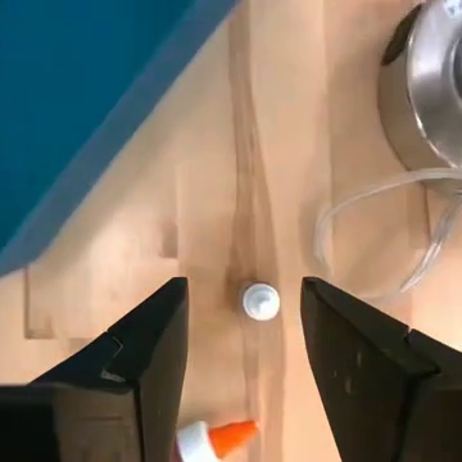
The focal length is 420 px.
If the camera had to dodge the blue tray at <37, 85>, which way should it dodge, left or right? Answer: right
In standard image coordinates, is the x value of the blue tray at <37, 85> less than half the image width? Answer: yes
